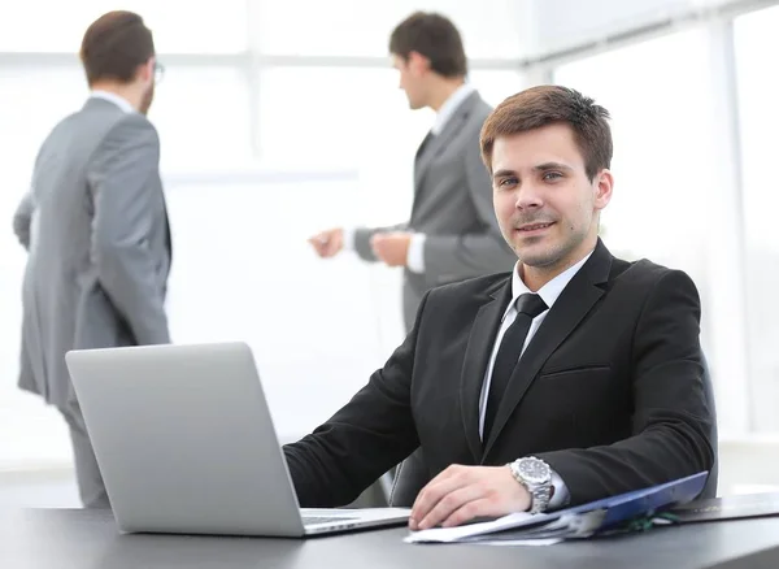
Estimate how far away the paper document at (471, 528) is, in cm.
236.9
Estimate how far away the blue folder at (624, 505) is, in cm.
236.0
